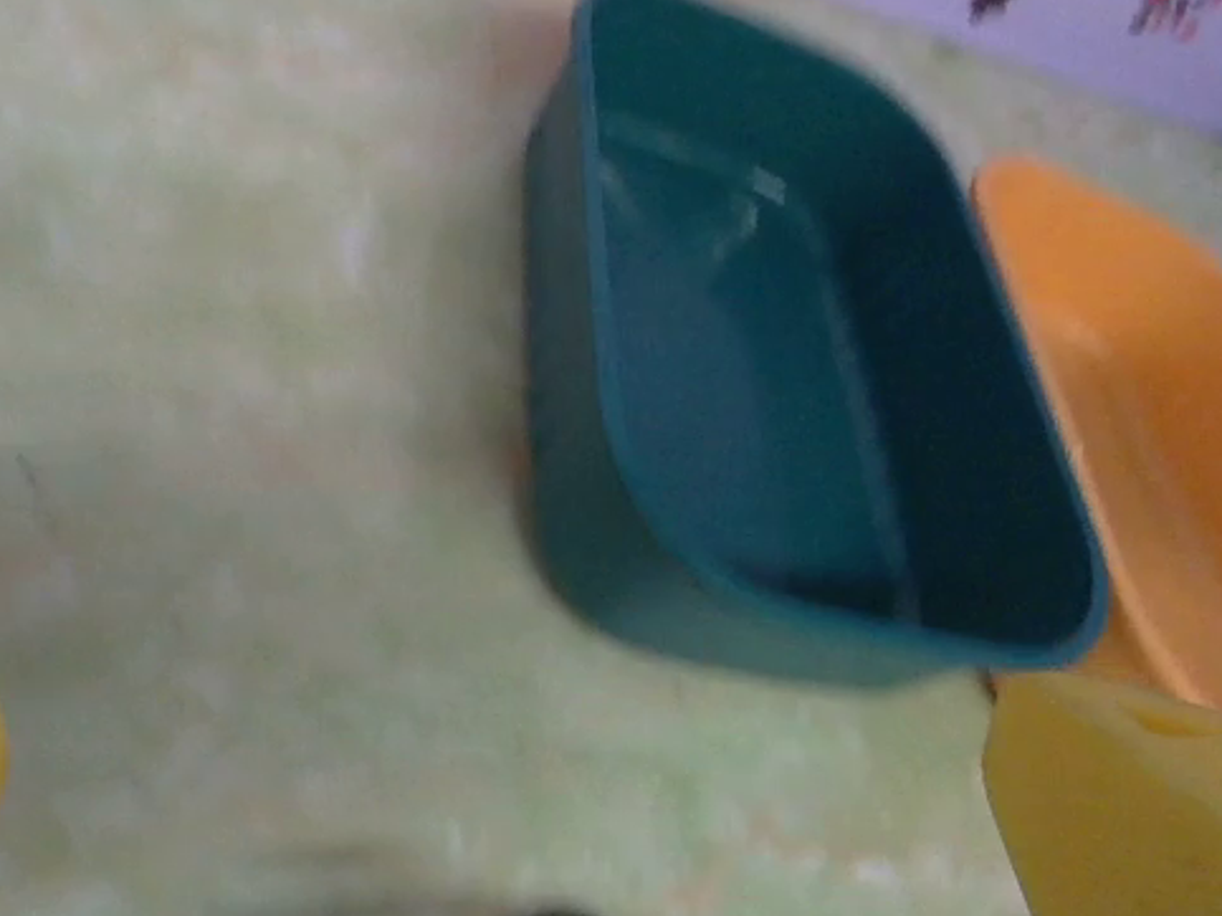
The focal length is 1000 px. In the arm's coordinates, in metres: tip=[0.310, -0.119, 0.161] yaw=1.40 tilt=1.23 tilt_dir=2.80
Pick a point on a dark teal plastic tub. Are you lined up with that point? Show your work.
Dark teal plastic tub: pixel (803, 474)
Where the gripper would land if lowered straight down: (193, 906)
Offset right in the image ≈ 0.177 m
Offset up in the image ≈ 0.144 m
Image right, in the arm's axes = (cos(yaw), sin(yaw)) = (cos(1.40), sin(1.40)) = (0.170, 0.985)
Image up, in the arm's axes = (-sin(yaw), cos(yaw)) = (-0.985, 0.170)
Move = offset right * image right + offset up * image up = 0.177 * (0.170, 0.985) + 0.144 * (-0.985, 0.170) = (-0.112, 0.199) m
Goal = tip + move = (0.310, -0.119) + (-0.112, 0.199) = (0.198, 0.080) m
Distance to move = sqrt((-0.112)^2 + 0.199^2) = 0.228 m
Lined up (within 0.02 m)? 0.228 >= 0.02, so no
